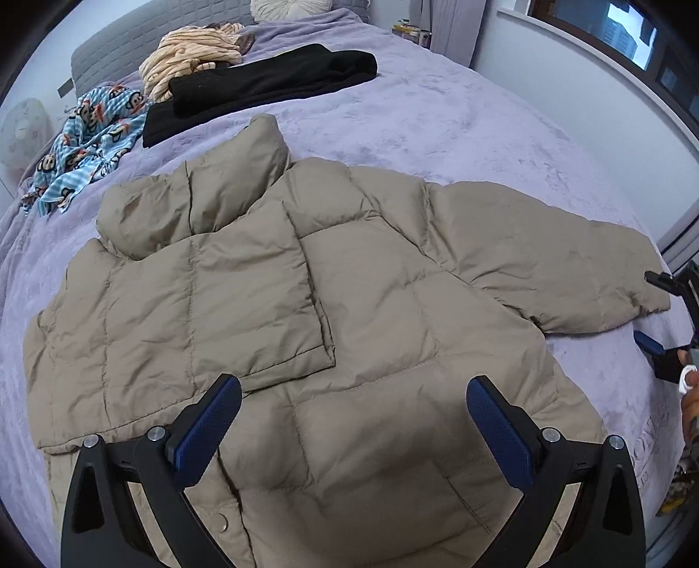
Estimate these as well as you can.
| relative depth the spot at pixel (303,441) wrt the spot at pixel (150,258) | -47 mm |
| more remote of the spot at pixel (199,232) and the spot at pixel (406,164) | the spot at pixel (406,164) |
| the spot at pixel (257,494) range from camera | 133 mm |
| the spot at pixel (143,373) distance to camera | 144 mm |
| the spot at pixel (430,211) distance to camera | 218 mm |
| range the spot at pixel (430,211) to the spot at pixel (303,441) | 202 mm |
